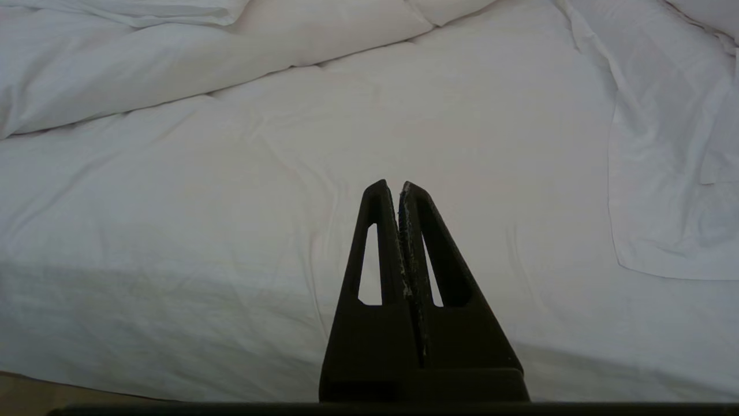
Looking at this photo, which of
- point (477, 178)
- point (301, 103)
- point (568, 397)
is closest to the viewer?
point (568, 397)

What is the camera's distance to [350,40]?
61.3cm

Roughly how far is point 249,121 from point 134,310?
0.874ft

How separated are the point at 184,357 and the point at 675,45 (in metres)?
0.660

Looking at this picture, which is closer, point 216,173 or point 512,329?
point 512,329

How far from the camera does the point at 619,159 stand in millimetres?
424

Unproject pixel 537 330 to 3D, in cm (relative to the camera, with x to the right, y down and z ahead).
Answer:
(13.7, 10.0, 30.6)

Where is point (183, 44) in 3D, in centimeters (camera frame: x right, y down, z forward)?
(-25.0, -22.0, 49.1)

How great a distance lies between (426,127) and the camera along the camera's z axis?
19.00 inches

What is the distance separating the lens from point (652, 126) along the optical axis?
0.441 meters

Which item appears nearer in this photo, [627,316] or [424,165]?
[627,316]

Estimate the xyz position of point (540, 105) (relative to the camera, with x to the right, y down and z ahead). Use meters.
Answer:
(0.229, -0.142, 0.503)

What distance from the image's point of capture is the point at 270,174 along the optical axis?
0.420 m

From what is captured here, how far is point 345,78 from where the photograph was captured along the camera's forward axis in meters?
0.582

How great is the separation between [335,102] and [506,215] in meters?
0.288

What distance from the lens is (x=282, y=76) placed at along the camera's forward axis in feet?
1.895

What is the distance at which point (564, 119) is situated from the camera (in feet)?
1.569

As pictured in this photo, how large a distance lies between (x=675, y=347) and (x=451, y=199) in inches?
8.78

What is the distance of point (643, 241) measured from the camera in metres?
0.351

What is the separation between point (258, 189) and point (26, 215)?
236 mm

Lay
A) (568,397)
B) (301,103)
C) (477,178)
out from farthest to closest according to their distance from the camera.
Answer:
1. (301,103)
2. (477,178)
3. (568,397)

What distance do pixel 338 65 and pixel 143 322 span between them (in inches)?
18.26
